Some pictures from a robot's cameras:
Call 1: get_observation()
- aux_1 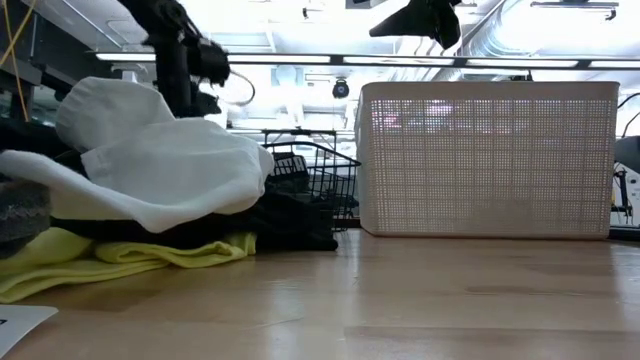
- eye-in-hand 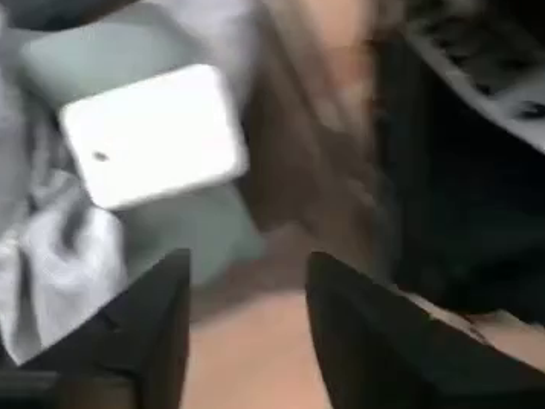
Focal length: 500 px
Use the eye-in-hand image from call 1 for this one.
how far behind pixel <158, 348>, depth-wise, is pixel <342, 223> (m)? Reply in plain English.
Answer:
Relative to the camera, pixel <342, 223> is deeper than pixel <158, 348> by 0.166 m.
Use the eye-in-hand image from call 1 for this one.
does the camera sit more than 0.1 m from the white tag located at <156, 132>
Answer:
Yes.
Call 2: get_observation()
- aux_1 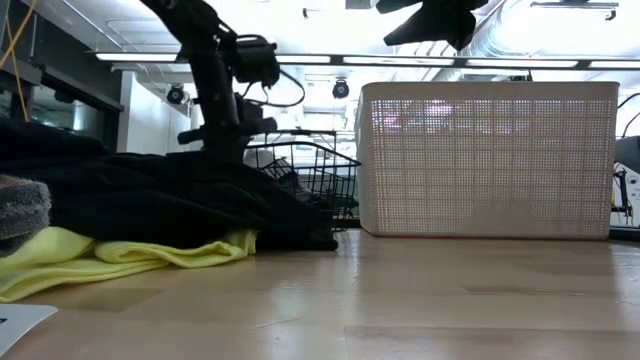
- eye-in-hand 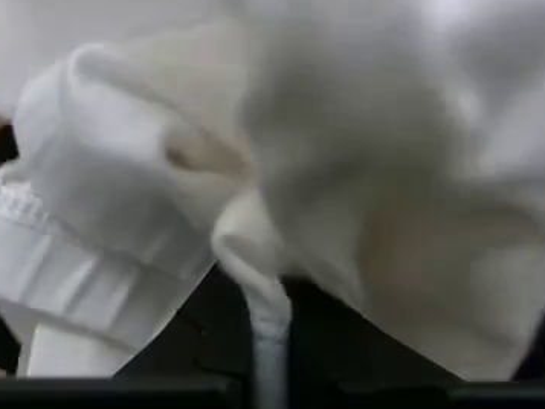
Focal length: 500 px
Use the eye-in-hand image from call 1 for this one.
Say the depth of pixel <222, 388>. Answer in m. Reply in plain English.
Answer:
From where the picture was taken, pixel <222, 388> is about 0.243 m away.
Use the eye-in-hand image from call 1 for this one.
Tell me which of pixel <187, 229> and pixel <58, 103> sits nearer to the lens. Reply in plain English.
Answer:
In the depth comparison of pixel <187, 229> and pixel <58, 103>, the closer one is pixel <58, 103>.
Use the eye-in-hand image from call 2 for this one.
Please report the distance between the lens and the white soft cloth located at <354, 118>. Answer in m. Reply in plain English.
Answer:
The white soft cloth located at <354, 118> lies at roughly 0.096 m from the camera.
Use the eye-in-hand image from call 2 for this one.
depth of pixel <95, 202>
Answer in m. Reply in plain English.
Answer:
Pixel <95, 202> appears at a camera distance of 0.107 m.
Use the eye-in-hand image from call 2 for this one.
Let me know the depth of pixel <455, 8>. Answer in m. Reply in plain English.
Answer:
The camera depth at pixel <455, 8> is 0.095 m.
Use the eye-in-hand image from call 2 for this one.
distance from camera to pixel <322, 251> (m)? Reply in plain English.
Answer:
Pixel <322, 251> sits 0.095 m from the camera.
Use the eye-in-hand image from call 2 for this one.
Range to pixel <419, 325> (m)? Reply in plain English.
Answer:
Measured from the camera, pixel <419, 325> is 0.114 m away.
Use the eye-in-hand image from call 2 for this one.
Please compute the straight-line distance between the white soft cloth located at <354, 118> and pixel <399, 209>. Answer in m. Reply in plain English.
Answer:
The segment joining the white soft cloth located at <354, 118> and pixel <399, 209> has a length of 0.022 m.
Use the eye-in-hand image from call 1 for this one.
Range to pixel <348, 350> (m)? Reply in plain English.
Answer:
The distance from the camera to pixel <348, 350> is 0.084 m.
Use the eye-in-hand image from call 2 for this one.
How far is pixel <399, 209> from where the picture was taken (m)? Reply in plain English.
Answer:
Looking through the camera, pixel <399, 209> is about 0.105 m away.
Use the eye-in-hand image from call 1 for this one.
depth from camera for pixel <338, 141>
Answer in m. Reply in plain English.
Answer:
Seen from the camera, pixel <338, 141> lies at a depth of 0.226 m.
